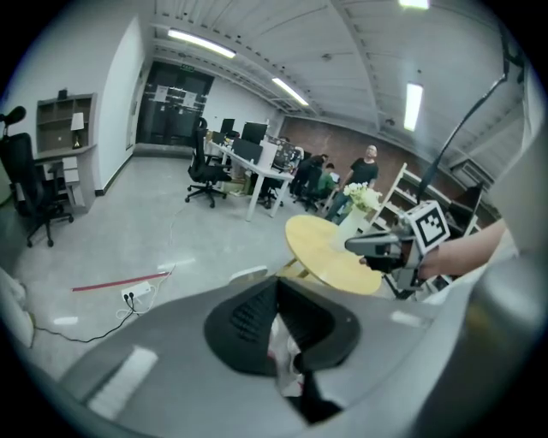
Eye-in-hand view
How much more distant from the viewpoint is the point at x=267, y=220 than the point at x=356, y=220? Report lengths in m. Just the number.
Answer: 1.51
From where the camera sits, does the point at x=247, y=95 lie nearer than the point at x=191, y=243? (Y/N)
Answer: N
Am I right that the point at x=199, y=243 is closer to the camera than the point at x=235, y=186, or not? (Y/N)
Answer: Y
